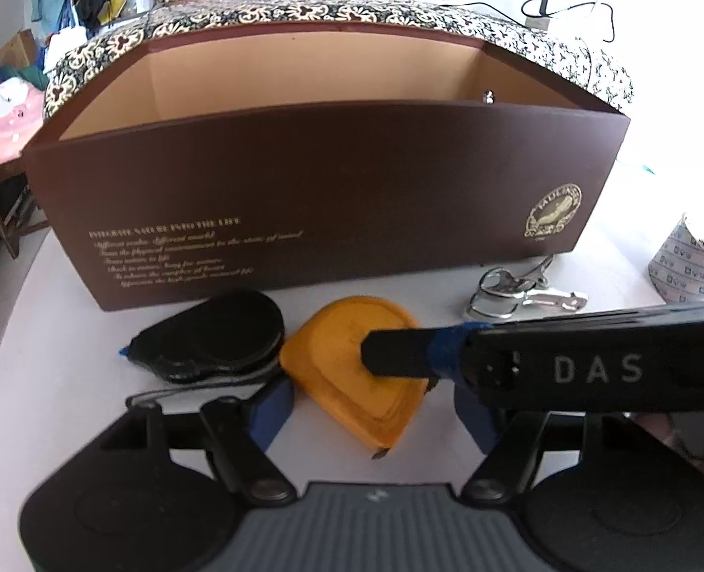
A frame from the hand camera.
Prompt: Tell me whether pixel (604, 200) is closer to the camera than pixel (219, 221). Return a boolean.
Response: False

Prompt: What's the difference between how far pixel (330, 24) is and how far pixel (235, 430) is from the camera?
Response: 172 mm.

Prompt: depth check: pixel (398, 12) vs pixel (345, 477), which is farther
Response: Pixel (398, 12).

